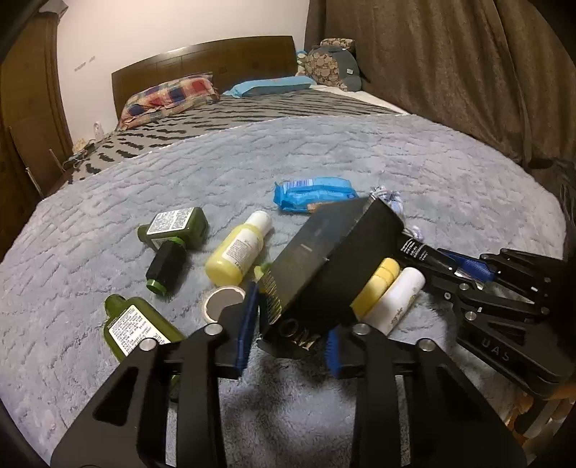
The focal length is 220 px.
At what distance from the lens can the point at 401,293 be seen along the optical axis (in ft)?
0.416

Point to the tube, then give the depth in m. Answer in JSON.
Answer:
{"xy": [418, 248], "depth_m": 0.158}

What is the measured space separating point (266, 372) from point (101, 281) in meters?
0.196

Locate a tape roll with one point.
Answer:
(223, 301)

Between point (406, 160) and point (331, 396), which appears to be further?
point (406, 160)

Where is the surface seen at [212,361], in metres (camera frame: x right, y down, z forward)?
(-0.026, 0.044, 0.063)

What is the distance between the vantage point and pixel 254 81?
1.175 m

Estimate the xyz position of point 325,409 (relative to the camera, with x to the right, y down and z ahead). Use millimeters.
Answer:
(22, 102, 96)

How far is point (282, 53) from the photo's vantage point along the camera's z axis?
4.474 feet

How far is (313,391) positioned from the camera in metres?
0.106

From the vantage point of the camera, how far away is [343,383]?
0.107 metres

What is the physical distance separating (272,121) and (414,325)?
56.2 cm

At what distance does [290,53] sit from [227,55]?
0.515 m

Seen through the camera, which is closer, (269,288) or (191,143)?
(269,288)

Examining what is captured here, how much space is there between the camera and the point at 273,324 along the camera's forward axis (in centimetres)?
8.5

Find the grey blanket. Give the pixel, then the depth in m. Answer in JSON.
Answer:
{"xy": [360, 151], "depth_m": 0.362}

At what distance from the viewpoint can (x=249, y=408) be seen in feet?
0.327

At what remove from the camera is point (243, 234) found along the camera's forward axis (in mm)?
180

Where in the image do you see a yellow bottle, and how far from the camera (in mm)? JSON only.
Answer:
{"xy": [238, 248], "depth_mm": 168}

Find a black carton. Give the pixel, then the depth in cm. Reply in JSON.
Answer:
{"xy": [331, 259], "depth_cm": 8.3}

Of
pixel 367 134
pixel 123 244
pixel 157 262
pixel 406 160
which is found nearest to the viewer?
pixel 157 262

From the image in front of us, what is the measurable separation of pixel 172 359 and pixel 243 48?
1.903 metres
